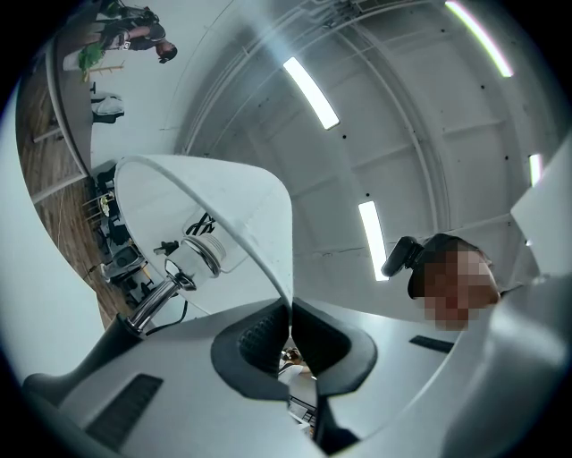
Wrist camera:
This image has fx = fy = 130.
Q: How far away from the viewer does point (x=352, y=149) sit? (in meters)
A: Looks like 1.988m.
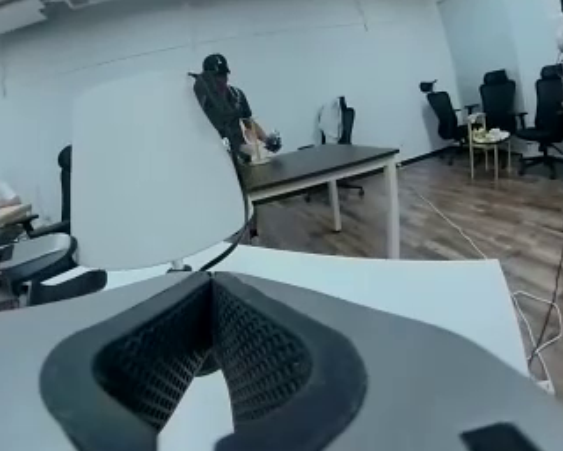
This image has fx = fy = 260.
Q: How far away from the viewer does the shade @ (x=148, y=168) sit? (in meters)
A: Looks like 0.217m.
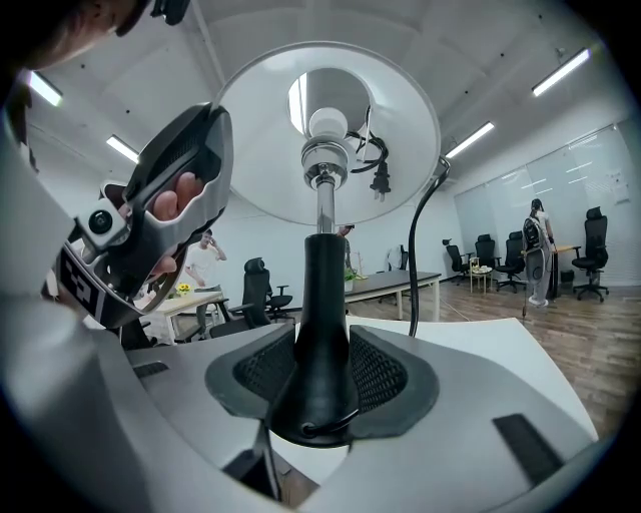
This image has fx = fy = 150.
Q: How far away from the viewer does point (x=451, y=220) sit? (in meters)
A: Looks like 3.541m.
